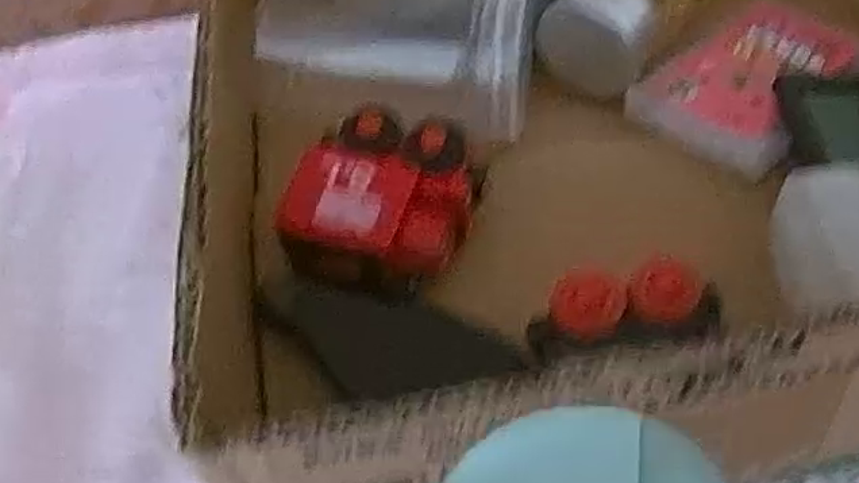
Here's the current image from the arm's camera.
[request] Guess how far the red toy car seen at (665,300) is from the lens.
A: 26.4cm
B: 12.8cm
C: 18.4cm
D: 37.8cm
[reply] A
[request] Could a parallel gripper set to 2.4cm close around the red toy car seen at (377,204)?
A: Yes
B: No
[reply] B
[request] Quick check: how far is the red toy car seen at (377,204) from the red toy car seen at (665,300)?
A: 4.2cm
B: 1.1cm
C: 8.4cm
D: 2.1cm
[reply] C
